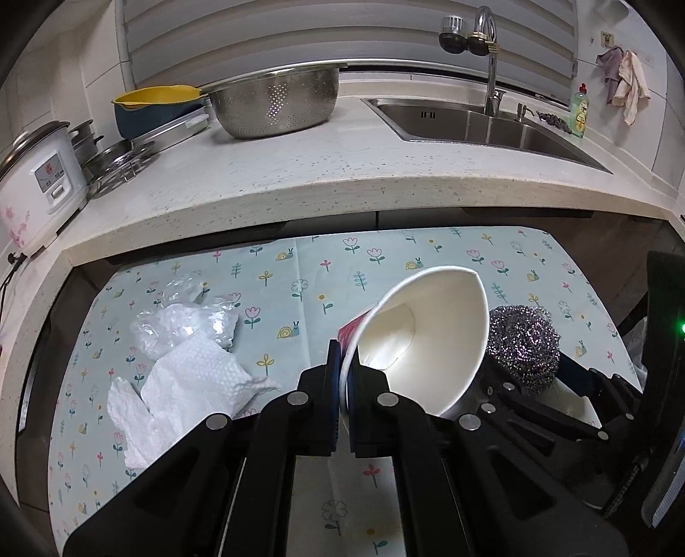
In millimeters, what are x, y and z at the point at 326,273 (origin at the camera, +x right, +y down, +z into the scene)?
(-17, -5, 258)

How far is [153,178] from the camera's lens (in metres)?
0.345

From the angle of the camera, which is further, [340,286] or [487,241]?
[487,241]

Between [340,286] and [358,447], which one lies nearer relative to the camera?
[358,447]

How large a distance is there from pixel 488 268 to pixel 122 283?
1.536ft

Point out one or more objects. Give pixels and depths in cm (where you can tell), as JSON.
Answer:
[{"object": "crumpled white tissue", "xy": [193, 386], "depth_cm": 15.8}, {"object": "flowered tablecloth", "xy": [300, 266], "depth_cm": 26.8}, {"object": "stone counter", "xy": [343, 172], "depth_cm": 26.2}, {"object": "rice cooker", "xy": [39, 184]}, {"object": "clear plastic wrapper", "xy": [184, 317]}, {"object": "scourer", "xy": [522, 343], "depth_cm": 14.4}]

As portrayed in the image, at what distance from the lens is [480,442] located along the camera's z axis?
0.184 feet

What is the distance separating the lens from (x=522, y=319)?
6.15 inches

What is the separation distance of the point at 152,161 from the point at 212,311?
494mm

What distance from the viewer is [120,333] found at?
0.222 meters

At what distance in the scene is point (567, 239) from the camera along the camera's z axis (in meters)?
0.336

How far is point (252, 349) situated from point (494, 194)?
1.015 feet

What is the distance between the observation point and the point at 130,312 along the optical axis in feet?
0.798

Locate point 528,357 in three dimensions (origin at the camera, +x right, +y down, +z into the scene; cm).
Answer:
(12.1, 5.2, 13.6)

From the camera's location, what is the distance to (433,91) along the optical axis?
625 millimetres

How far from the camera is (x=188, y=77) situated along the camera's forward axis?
1.752 feet

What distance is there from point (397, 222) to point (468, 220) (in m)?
0.092

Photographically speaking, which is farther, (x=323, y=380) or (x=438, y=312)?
(x=438, y=312)
